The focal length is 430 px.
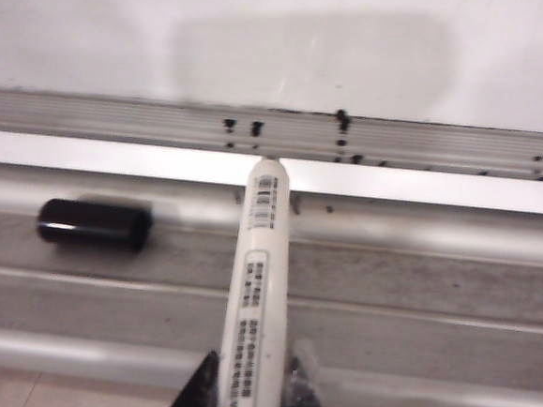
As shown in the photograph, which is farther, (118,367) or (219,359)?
(118,367)

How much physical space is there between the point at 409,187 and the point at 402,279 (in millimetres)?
33

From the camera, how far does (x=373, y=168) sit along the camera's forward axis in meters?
0.149

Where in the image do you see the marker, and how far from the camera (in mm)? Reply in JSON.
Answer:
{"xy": [256, 291], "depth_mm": 110}

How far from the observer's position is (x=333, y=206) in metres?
0.158

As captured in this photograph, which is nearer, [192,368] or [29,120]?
[192,368]

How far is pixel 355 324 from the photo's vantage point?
5.14 inches

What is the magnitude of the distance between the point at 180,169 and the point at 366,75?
7.5 cm

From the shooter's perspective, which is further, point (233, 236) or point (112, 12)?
point (233, 236)

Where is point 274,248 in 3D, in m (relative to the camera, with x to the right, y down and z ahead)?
(0.001, 0.013, 0.124)

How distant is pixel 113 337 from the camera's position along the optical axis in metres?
0.129

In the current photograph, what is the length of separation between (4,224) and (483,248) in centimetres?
17.5

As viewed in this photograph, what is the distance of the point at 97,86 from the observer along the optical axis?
150 millimetres

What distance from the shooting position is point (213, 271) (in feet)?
0.476

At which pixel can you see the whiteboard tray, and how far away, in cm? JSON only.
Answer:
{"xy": [432, 280], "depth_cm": 14.2}

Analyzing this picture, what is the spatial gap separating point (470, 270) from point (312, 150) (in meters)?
0.069

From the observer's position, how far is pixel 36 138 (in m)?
0.160

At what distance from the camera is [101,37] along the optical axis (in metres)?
0.136

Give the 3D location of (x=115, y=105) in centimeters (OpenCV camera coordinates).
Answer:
(-5.4, -3.4, 15.1)
